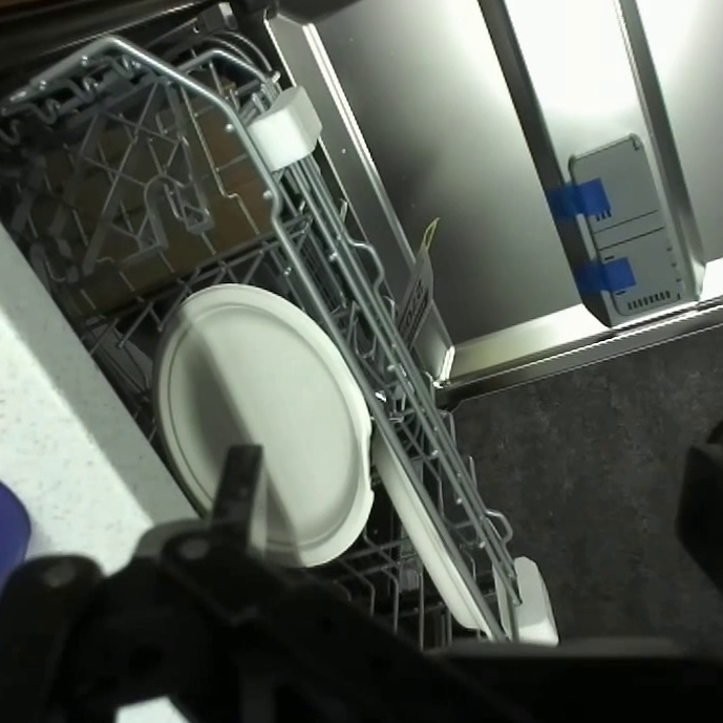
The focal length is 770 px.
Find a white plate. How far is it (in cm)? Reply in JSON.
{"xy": [255, 383], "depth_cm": 46.7}
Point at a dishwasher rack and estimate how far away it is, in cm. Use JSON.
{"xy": [143, 205], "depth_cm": 39.7}
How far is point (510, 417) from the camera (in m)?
1.231
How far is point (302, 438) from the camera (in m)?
0.455
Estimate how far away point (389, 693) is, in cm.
8.1
